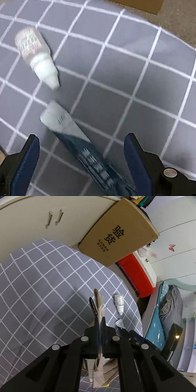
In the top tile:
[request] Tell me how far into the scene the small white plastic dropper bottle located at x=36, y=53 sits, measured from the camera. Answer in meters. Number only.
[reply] 0.146
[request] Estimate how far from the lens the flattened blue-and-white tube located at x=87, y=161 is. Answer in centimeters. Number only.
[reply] 12.2
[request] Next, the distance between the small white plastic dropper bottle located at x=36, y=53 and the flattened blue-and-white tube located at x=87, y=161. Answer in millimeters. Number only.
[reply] 92
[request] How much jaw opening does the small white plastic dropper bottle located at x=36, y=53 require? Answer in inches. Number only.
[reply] 0.8
